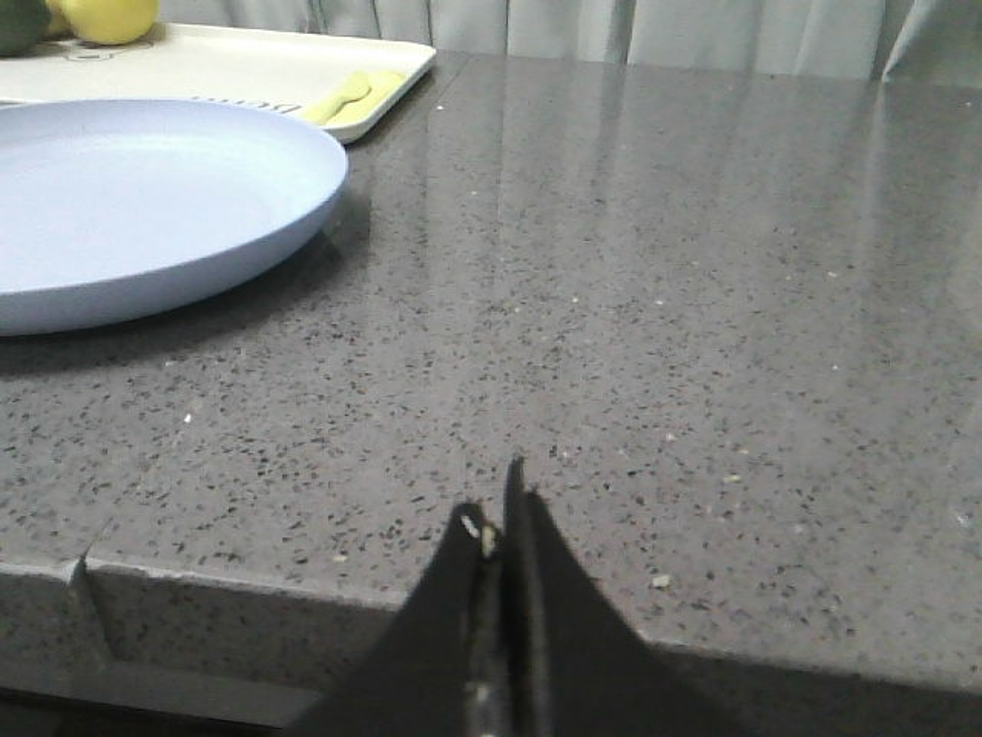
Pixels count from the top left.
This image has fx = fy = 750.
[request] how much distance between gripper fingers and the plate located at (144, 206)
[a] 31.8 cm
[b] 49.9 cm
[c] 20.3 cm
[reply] [a]
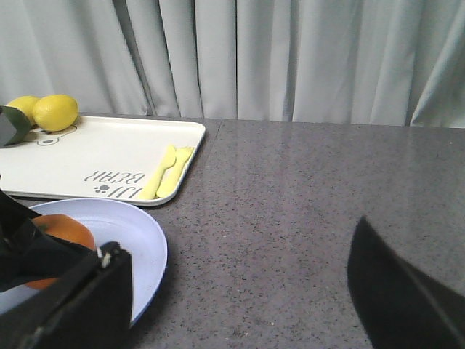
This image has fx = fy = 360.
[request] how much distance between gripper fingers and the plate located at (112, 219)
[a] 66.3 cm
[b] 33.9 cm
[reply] [b]
